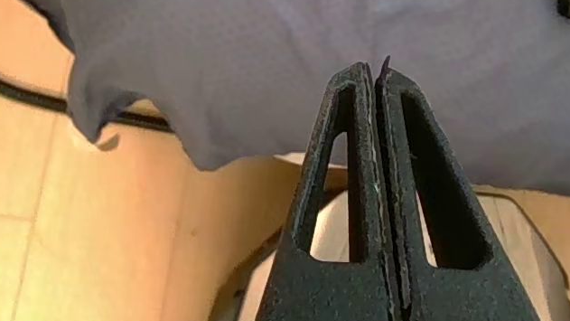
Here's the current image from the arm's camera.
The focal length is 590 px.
Calculate the distance from the surface at (481,52) to the surface at (486,42). Give it in cm. Reply in plain English.
=> Roughly 0.7 centimetres in a straight line.
What's the camera depth reading for the surface at (256,173)? Give it in cm. Reply in plain English.
=> It's about 104.2 centimetres away.
In this photo, does the surface at (486,42) lie less than 87 centimetres from the point the shot was taken from? Write 1 for yes and 0 for no.
=> 1
Does the surface at (471,114) lie beyond 90 centimetres of the camera? Write 1 for yes and 0 for no.
=> 0
